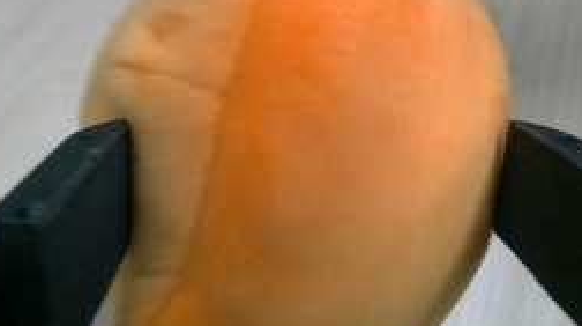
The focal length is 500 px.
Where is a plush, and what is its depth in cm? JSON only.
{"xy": [301, 68], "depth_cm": 8.0}
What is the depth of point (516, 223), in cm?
9.1
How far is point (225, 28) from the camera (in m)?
0.085
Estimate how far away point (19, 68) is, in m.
0.233
